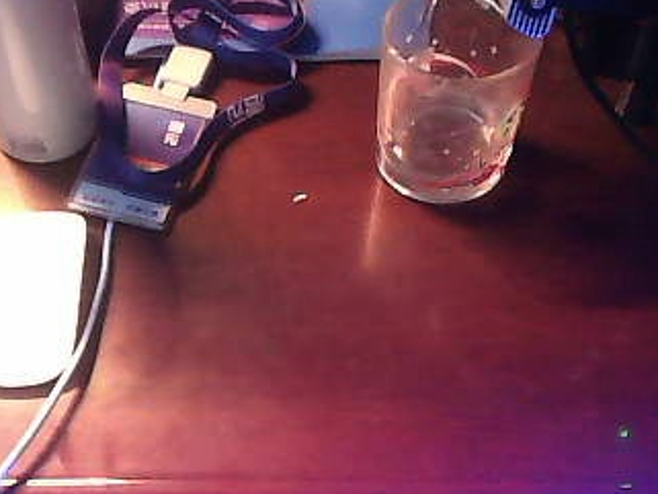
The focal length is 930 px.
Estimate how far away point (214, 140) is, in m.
0.537
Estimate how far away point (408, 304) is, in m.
0.476
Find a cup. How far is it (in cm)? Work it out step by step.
Location: (451, 50)
Edges: (380, 74), (521, 111)
Apparent span = √((521 − 380)² + (111 − 74)²) = 146 px
Real span ≈ 7.2 cm
Distance = focal length × real span / apparent span = 930 × 7.2 / 146 = 45.9 cm
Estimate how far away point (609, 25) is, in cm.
44.6
